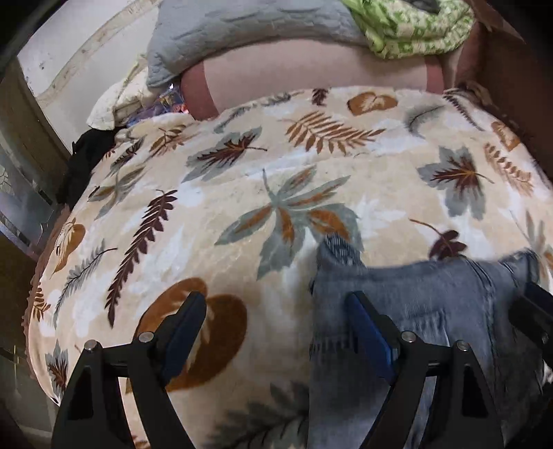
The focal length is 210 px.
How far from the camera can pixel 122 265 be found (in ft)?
0.793

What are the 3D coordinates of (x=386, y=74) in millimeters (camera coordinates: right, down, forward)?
(293, -432, 375)

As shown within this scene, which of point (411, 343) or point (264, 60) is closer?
point (411, 343)

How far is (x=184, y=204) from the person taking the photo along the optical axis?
0.929 feet

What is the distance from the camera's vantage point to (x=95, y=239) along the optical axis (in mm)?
288

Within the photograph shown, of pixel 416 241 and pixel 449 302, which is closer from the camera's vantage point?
pixel 449 302

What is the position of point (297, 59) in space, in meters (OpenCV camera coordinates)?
(0.055, -0.447, 0.389)

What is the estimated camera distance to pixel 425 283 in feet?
0.349

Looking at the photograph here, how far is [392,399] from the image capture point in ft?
0.137

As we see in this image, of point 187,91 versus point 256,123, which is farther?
point 187,91

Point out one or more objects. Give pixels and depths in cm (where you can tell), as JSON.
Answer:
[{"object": "pants", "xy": [431, 304], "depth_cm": 9.8}, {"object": "grey quilted pillow", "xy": [241, 27]}, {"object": "green patterned quilt", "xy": [414, 27]}, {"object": "dark garment", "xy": [86, 155]}, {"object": "pink sheet", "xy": [311, 69], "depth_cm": 40.5}]

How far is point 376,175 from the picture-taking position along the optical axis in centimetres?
24.0

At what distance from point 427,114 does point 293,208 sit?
1.261 feet

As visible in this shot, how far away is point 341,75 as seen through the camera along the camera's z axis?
40.4 centimetres

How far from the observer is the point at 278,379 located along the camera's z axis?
0.140 meters

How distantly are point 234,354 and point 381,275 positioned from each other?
0.434ft

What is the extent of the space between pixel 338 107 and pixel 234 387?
0.477 meters

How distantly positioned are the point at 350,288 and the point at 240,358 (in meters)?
0.108
